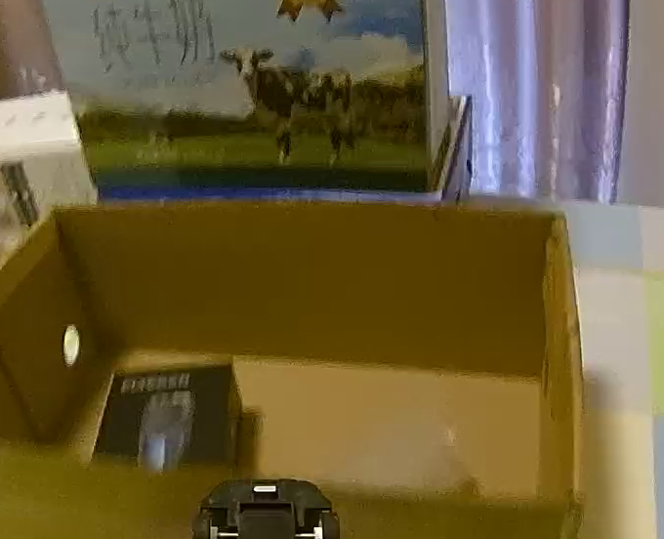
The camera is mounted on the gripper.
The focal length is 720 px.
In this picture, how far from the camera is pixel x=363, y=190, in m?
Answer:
0.52 metres
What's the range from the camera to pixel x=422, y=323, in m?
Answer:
0.47 metres
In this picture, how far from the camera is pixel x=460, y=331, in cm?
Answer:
47 centimetres
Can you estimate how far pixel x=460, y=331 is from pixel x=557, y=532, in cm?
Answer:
23 centimetres
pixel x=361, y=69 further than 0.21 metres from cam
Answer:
yes
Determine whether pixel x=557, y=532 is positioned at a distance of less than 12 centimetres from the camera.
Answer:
no
